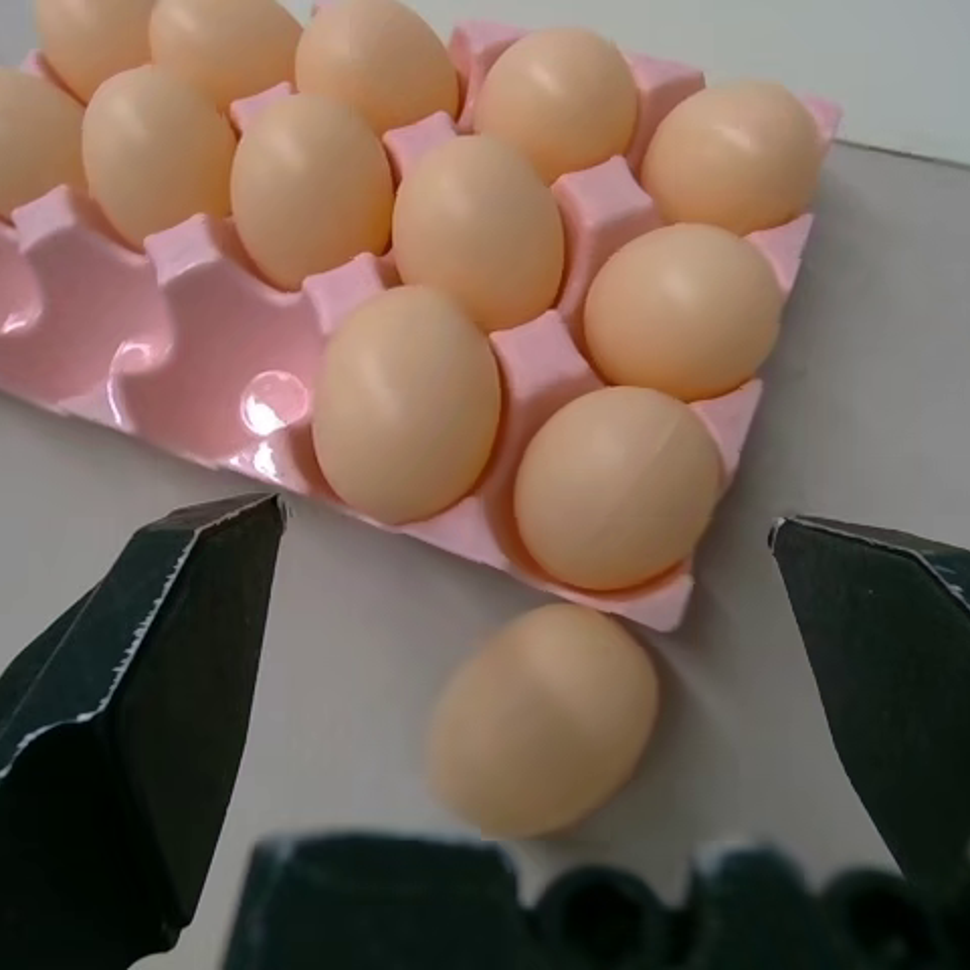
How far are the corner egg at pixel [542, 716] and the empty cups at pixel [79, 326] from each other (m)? ~0.162m
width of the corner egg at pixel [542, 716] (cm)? ~4.8cm
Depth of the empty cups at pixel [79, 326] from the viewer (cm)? ~21.6cm
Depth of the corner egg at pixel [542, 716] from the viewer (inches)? ~5.8in
